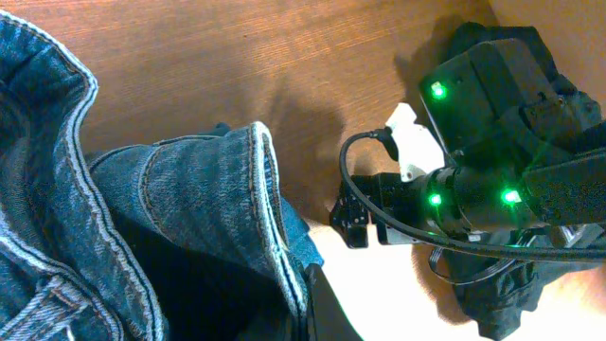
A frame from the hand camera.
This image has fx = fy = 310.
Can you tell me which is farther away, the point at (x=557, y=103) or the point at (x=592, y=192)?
the point at (x=557, y=103)
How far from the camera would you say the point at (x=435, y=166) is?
291 mm
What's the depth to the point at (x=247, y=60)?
356 mm
